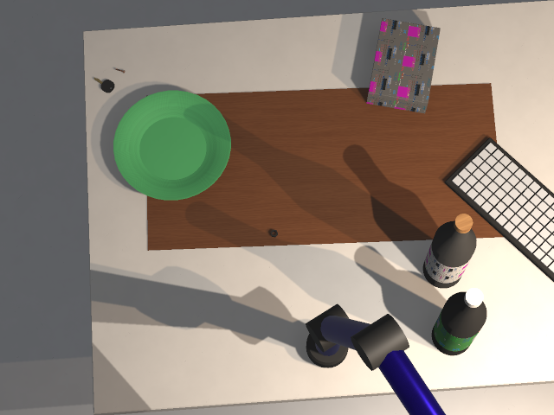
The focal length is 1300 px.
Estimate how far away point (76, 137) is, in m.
3.301
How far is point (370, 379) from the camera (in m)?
2.407
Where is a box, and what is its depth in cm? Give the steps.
Position in the image: (403, 66)
Endpoints: (396, 108), (410, 23)
Apparent size = √((410 - 396)² + (108 - 23)²) = 86 px
Physical size ≈ 17.3 cm
Distance from the camera = focal length · physical size / apparent size = 1300 · 17.3 / 86 = 261.5 cm
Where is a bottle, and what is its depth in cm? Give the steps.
Position in the image: (460, 322)
Endpoints: (442, 310), (479, 331)
Apparent size = √((479 - 442)² + (331 - 310)²) = 43 px
Physical size ≈ 7.3 cm
Distance from the camera = focal length · physical size / apparent size = 1300 · 7.3 / 43 = 220.7 cm
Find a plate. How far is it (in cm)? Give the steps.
Position in the image: (171, 145)
Endpoints: (113, 145), (230, 145)
Apparent size = 230 - 113 = 117 px
Physical size ≈ 22.8 cm
Distance from the camera = focal length · physical size / apparent size = 1300 · 22.8 / 117 = 253.3 cm
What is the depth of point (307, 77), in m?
2.596
